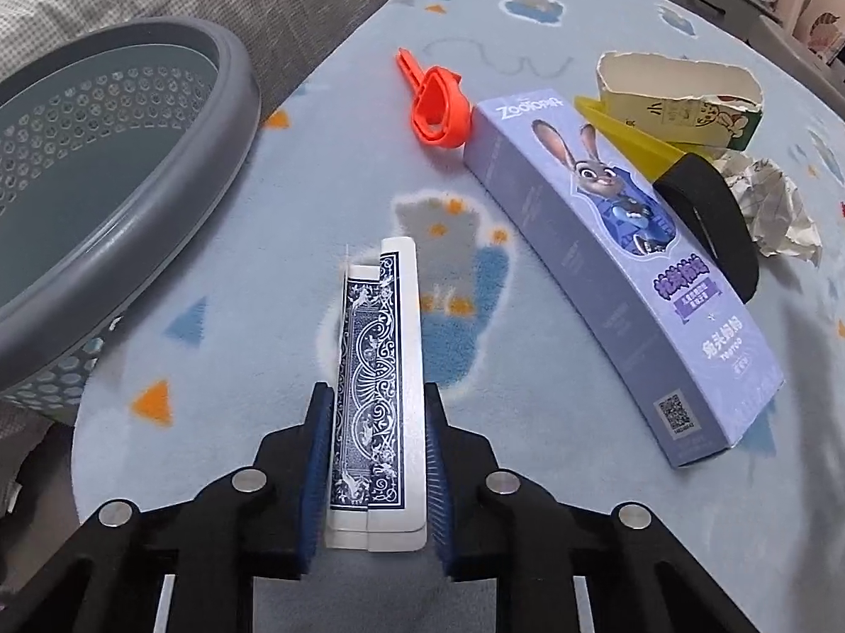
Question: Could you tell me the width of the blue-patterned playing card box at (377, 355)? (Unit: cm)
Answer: 2.5 centimeters

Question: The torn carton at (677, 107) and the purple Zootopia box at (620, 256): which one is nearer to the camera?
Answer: the purple Zootopia box

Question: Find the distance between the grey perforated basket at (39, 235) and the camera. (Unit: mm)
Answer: 284 millimeters

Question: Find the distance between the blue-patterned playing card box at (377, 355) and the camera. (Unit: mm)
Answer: 126 millimeters

